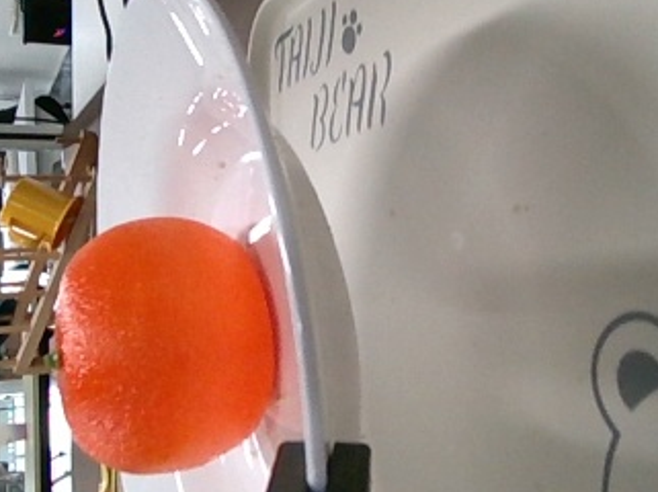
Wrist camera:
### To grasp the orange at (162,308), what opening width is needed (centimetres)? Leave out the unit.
5.2

